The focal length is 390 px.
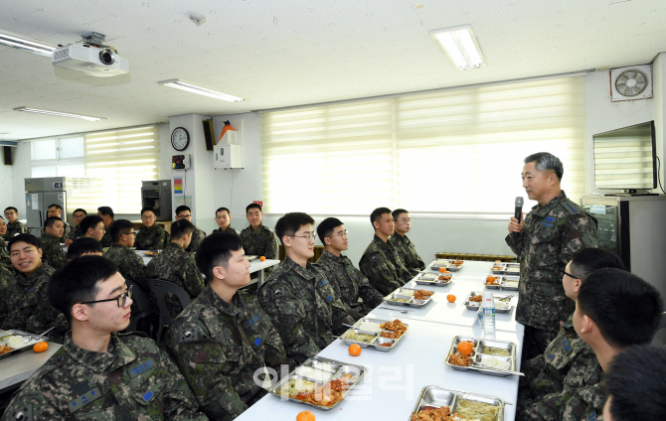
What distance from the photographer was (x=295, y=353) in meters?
2.18

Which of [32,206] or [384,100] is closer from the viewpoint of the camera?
[384,100]

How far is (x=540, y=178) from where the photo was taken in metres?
2.61

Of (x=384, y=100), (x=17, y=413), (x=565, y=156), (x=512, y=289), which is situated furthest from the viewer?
(x=384, y=100)

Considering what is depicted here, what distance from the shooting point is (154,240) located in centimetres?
613

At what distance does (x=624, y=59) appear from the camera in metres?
4.36

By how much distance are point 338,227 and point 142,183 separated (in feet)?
20.3

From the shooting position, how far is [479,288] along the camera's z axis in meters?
3.23

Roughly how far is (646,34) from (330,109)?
4098mm

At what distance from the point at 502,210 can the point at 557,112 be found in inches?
56.7

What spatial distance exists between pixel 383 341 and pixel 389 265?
182 centimetres

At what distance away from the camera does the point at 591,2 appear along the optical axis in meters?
3.00

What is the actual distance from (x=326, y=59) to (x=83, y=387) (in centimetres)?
370

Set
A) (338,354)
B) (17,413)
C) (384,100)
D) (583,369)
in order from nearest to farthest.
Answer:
1. (17,413)
2. (583,369)
3. (338,354)
4. (384,100)

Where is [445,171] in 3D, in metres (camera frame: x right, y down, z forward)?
(1.66, -0.58, 5.75)

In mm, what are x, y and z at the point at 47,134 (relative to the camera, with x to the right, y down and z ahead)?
(-6697, -1782, 9125)

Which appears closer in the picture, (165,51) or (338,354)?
(338,354)

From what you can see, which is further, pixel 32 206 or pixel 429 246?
pixel 32 206

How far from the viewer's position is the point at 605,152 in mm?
4289

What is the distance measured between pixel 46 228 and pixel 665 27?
718cm

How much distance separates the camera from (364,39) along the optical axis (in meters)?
3.66

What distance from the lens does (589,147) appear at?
4914 millimetres

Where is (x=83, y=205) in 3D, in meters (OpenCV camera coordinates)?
(-5.78, -0.13, 9.04)
